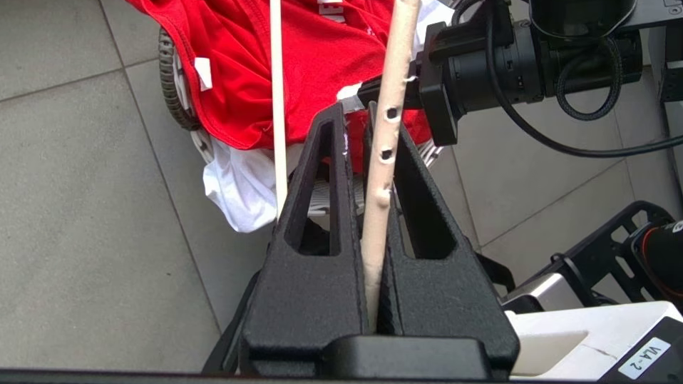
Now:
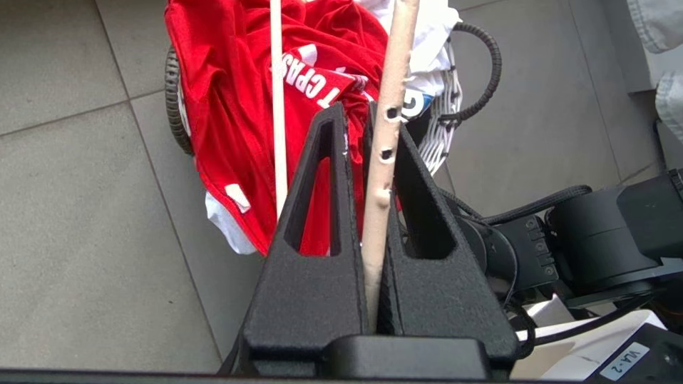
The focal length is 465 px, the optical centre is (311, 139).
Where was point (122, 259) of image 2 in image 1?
[118, 231]
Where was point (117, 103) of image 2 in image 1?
[111, 71]
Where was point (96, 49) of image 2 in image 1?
[88, 14]
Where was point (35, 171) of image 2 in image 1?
[27, 141]
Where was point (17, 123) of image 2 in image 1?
[7, 91]
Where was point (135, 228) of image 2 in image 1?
[132, 200]
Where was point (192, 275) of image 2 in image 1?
[191, 248]
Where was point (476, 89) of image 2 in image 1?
hidden
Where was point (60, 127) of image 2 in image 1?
[52, 96]
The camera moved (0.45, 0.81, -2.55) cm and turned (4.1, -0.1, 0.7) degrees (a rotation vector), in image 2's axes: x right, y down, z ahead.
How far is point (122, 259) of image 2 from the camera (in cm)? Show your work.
In image 1: (118, 231)
Lens distortion: small
Without the rotation = (118, 231) rotated by (-4.1, 0.1, -0.7) degrees = (117, 268)
Parallax in y = 268 - 259 = 9 px, too small to triangulate
Estimated depth ≈ 76.1 cm
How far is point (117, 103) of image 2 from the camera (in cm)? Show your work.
In image 1: (111, 71)
Lens distortion: small
Without the rotation = (111, 71) rotated by (-4.1, 0.1, -0.7) degrees = (113, 107)
Parallax in x = 113 - 117 = -4 px, too small to triangulate
Estimated depth ≈ 77.6 cm
